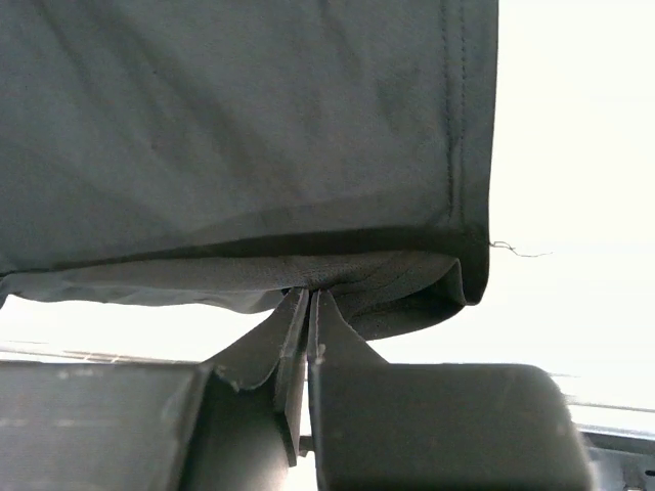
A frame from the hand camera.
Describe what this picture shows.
A gripper with two dark, tapered fingers is at the folded edge of a dark grey cloth lying on a bright white surface.

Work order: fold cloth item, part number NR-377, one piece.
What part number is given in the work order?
NR-377

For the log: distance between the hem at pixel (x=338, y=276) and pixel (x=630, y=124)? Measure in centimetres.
Roughly 12.8 centimeters

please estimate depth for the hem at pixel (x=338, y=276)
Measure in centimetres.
Roughly 19.3 centimeters

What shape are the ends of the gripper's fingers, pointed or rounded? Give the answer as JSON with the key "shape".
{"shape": "pointed"}

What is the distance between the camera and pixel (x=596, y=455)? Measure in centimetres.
Roughly 23.5 centimeters

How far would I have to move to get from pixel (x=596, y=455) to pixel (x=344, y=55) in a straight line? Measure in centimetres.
Roughly 26.3 centimeters

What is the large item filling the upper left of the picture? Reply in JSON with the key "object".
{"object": "dark grey cloth"}

